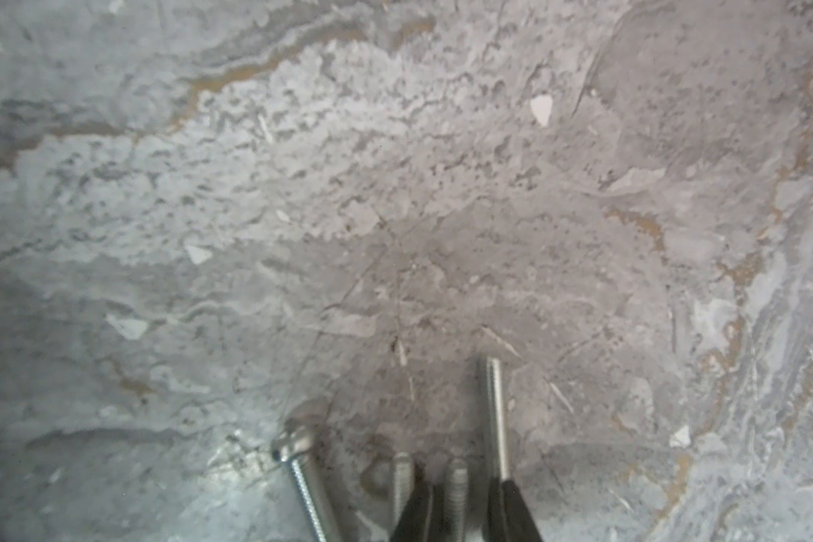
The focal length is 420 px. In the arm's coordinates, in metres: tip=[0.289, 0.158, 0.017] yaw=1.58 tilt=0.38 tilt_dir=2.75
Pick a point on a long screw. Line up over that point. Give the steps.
Long screw: at (294, 444)
Where the gripper would land: (467, 479)
Offset right in the picture ≈ -0.039 m
Offset up in the picture ≈ 0.012 m
Picture right, in the arm's axes = (cos(yaw), sin(yaw)) = (cos(1.58), sin(1.58)) = (-0.009, 1.000)
Picture up, in the arm's axes = (-sin(yaw), cos(yaw)) = (-1.000, -0.009)
Move = offset right × picture right + offset up × picture up = -0.039 × (-0.009, 1.000) + 0.012 × (-1.000, -0.009) = (-0.012, -0.039) m
Target = tip + move = (0.289, 0.158) + (-0.012, -0.039) = (0.277, 0.119) m
Length of the move = √((-0.012)² + (-0.039)²) = 0.041 m
Lined up before moving (within 0.02 m)? 0.041 ≥ 0.02, so no
